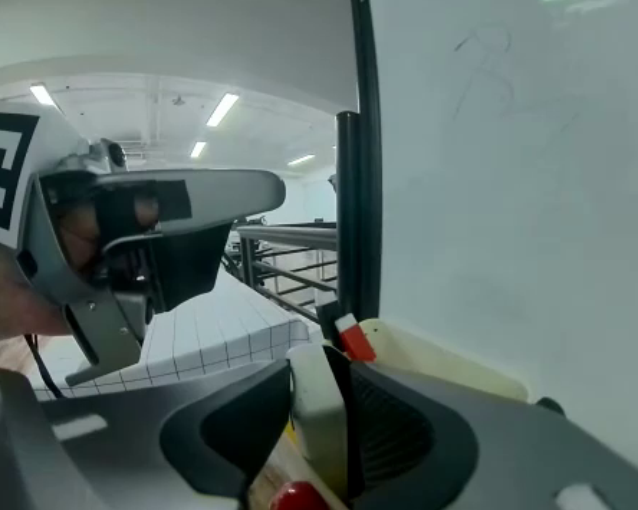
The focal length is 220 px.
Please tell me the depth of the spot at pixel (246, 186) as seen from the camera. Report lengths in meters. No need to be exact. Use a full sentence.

From the look of it, the spot at pixel (246, 186) is 0.11m from the camera.

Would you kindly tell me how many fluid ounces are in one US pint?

There are 16 US fluid ounces in one US pint.

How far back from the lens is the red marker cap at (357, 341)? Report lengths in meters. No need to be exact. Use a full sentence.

The camera is separated from the red marker cap at (357, 341) by 0.13m.

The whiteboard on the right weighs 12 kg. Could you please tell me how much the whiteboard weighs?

12 kg

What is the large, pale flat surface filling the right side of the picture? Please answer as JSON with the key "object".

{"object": "whiteboard"}

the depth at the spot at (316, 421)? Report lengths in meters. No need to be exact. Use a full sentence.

The z-distance from the camera to the spot at (316, 421) is 0.08m.

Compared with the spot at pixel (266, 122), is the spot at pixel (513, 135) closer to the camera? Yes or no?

Yes

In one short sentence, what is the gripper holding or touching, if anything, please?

The gripper's dark jaws are closed around a whitish object with a black side.

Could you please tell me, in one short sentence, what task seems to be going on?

Someone seems to be using a gripper to handle a whiteboard item at the tray beside the board.

